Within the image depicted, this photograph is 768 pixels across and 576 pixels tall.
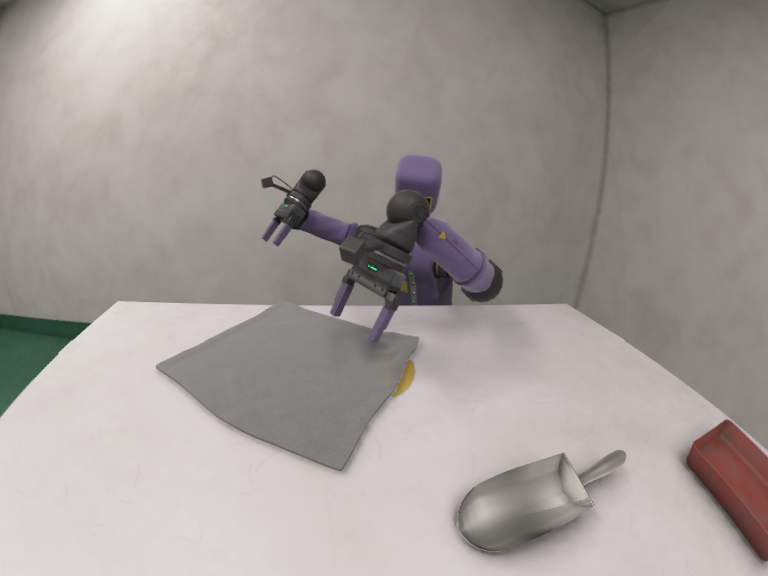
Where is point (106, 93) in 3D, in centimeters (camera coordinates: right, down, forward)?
(-155.2, -108.8, 96.7)

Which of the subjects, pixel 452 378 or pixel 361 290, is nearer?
pixel 452 378

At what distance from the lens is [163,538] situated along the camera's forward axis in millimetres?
153

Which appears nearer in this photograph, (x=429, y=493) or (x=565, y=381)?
(x=429, y=493)

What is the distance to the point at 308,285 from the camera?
165.0 centimetres

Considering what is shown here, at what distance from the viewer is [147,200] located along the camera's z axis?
1.271 metres

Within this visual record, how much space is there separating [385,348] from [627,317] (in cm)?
202.5

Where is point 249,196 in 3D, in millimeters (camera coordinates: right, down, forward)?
(-681, -463, 1413)

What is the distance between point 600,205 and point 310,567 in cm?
254.1

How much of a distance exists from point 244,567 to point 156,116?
1833 millimetres

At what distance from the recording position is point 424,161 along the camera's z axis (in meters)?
0.675

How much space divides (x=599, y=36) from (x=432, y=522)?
9.663ft

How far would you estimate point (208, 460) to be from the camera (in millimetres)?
251

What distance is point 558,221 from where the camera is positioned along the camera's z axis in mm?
1857

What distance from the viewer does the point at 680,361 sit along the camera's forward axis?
3.935 feet

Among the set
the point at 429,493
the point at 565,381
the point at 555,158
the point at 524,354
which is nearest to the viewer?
the point at 429,493

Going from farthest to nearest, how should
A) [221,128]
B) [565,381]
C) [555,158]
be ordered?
[555,158], [221,128], [565,381]

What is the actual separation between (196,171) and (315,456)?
1.552 meters

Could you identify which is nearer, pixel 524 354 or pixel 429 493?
pixel 429 493

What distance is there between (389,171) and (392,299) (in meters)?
1.268

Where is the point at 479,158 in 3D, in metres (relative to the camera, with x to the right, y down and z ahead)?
(0.544, -0.738, 1.594)

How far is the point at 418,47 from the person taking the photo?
4.253 ft

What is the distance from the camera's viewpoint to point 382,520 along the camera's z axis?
223mm
